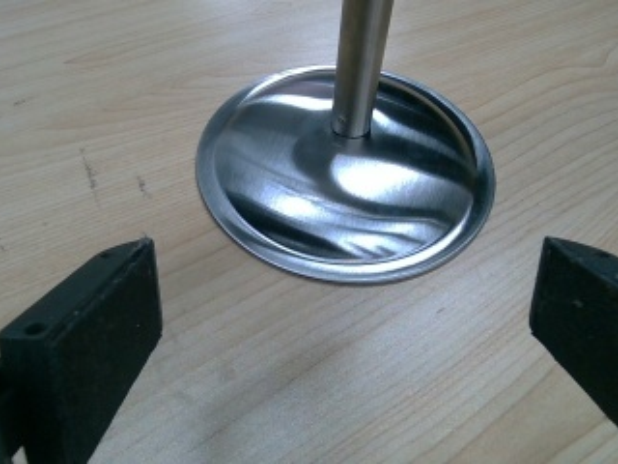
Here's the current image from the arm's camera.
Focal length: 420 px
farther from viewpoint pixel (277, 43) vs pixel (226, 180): Pixel (277, 43).
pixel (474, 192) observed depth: 199 mm.
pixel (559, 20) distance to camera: 299 mm.
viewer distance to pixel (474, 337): 162 mm.
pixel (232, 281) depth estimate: 172 mm.
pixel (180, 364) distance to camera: 152 mm.
